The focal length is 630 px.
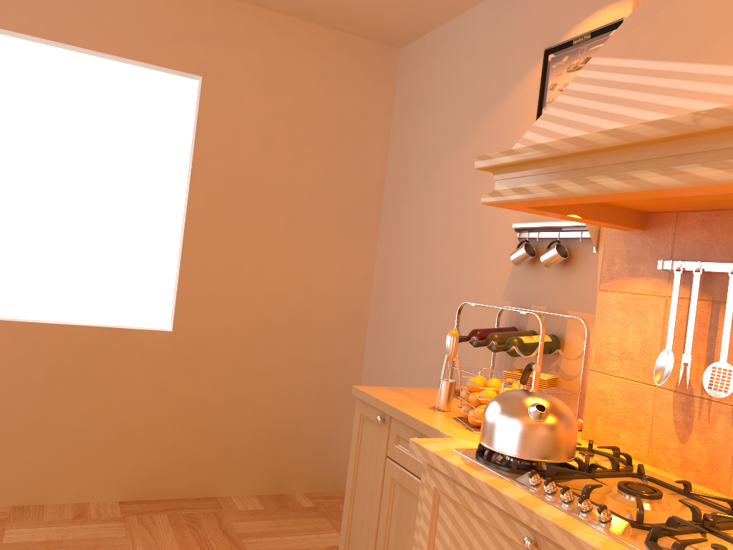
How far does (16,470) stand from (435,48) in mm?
3034

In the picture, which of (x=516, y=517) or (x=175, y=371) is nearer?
(x=516, y=517)

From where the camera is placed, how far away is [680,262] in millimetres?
1723

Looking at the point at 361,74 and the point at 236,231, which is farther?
the point at 361,74

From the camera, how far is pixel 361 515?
93.6 inches

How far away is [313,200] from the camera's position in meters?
3.66

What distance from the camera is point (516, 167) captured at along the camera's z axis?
5.35ft

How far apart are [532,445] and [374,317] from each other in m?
2.30

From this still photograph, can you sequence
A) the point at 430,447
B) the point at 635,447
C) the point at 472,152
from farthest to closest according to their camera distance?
the point at 472,152
the point at 635,447
the point at 430,447

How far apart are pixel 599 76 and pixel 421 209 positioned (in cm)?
187

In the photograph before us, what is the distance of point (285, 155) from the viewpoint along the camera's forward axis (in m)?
3.58

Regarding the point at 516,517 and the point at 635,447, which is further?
the point at 635,447

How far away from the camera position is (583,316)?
228cm

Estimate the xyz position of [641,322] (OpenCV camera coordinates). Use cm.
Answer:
(81, 14, 186)

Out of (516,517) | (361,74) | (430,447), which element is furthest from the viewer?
(361,74)

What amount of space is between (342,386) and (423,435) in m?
1.80

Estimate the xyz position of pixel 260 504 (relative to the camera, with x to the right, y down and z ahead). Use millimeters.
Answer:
(-578, 1256, 3475)

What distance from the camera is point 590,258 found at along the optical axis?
227 cm

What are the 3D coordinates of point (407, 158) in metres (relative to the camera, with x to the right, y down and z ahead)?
(0.23, -0.66, 3.61)

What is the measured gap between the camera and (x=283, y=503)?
3525 millimetres

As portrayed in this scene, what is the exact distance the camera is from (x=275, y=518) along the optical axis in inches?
130

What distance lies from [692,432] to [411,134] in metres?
2.36

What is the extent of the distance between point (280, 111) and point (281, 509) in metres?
2.19
